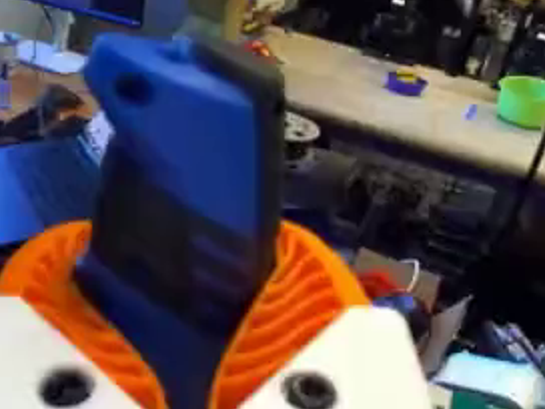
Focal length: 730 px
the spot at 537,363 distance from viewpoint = 1.085 meters.
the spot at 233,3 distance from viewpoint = 2.419 meters.
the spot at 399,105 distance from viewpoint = 2.427 meters.
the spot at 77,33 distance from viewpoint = 2.300 meters.
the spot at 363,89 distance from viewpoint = 2.508 meters.
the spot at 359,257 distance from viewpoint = 1.312 meters.
